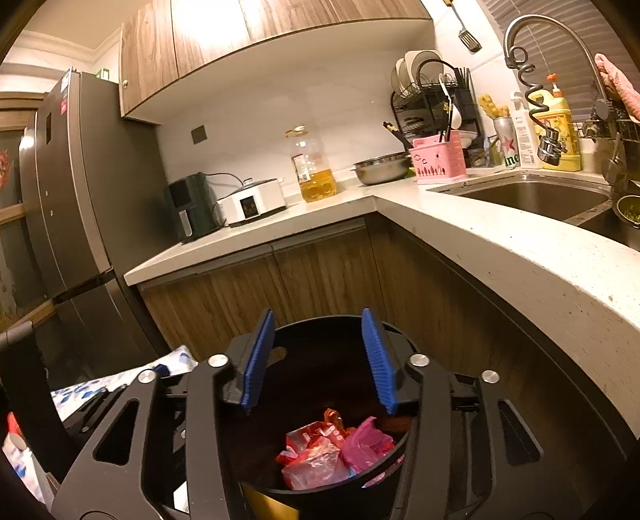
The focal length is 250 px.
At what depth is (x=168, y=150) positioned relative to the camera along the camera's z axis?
113.8 cm

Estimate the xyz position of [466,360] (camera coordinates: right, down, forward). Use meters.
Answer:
(0.235, 0.163, 0.322)

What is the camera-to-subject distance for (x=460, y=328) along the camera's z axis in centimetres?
34.1

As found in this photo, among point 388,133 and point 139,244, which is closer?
point 139,244

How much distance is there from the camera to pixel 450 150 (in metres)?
0.528

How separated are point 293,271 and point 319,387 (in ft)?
1.547

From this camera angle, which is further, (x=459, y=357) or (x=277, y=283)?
(x=277, y=283)

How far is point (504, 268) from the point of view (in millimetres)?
158

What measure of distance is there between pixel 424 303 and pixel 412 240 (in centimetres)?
15.0

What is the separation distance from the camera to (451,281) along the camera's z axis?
0.349m

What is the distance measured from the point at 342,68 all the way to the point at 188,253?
116.2 centimetres

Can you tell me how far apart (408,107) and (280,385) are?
4.172 feet

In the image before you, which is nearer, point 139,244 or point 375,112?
point 139,244

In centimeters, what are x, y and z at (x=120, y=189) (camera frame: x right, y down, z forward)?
(-87.9, -30.5, 79.7)

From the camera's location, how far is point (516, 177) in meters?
0.519

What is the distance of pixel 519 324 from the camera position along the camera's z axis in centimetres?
17.9

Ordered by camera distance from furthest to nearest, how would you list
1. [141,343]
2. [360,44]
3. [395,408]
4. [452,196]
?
1. [360,44]
2. [141,343]
3. [452,196]
4. [395,408]

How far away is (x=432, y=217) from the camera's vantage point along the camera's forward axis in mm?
293

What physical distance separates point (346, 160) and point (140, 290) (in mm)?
1129

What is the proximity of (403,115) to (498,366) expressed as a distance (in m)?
1.240

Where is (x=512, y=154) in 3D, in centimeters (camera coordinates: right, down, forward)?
(62.9, -33.9, 57.0)

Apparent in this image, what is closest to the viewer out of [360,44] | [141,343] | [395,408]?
[395,408]

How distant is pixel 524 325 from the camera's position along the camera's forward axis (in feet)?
0.561
